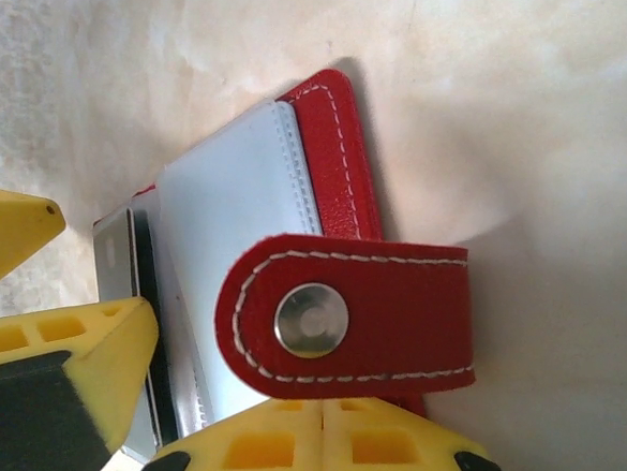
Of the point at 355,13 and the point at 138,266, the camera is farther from the point at 138,266.
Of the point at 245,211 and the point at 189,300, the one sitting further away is the point at 189,300.
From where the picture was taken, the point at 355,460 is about 0.071 m away.
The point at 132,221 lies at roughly 0.141 m from the camera.
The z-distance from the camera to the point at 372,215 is 0.083 m.
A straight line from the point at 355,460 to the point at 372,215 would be 0.045 m long.
